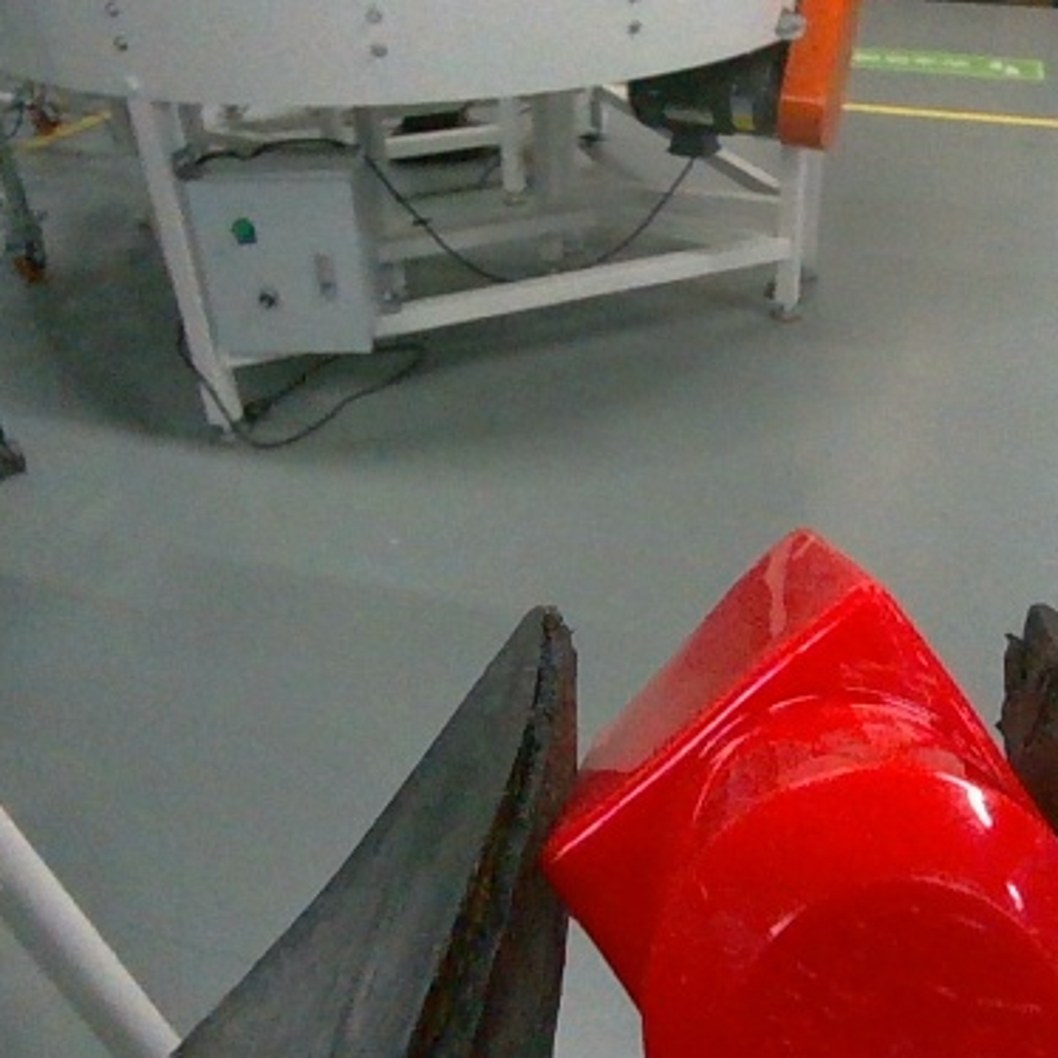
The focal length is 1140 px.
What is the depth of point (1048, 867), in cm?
6.5
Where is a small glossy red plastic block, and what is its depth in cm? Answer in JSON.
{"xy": [804, 858], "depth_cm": 6.6}
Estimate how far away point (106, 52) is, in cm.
164.6
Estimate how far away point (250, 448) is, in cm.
199.2
